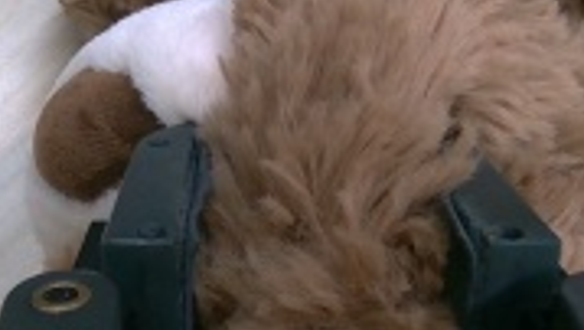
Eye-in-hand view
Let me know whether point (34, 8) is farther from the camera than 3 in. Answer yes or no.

Yes.

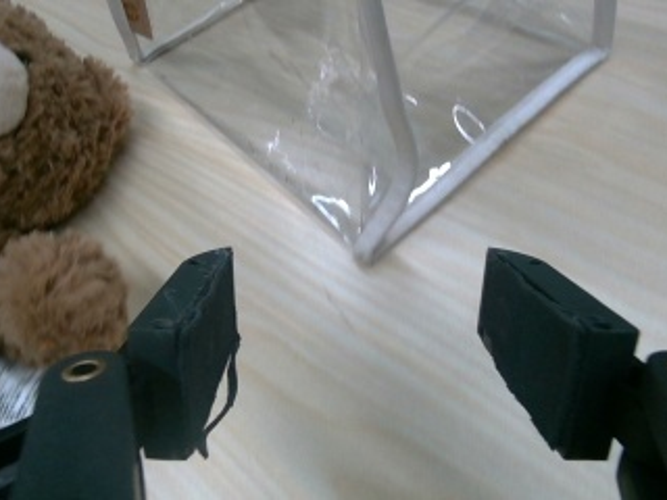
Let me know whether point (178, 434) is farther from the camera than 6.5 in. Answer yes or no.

No.

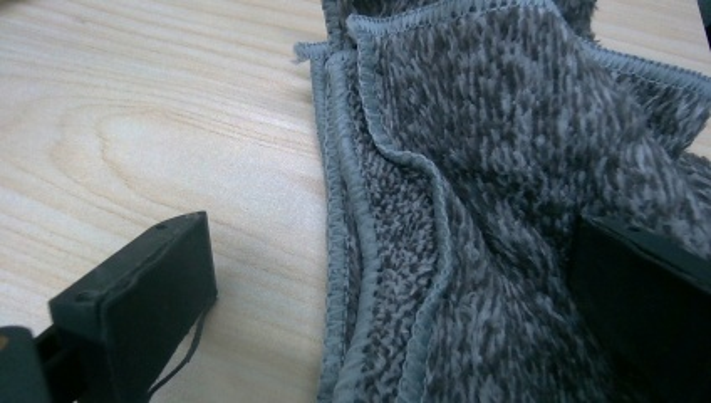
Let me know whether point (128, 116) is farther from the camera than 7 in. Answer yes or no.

No.

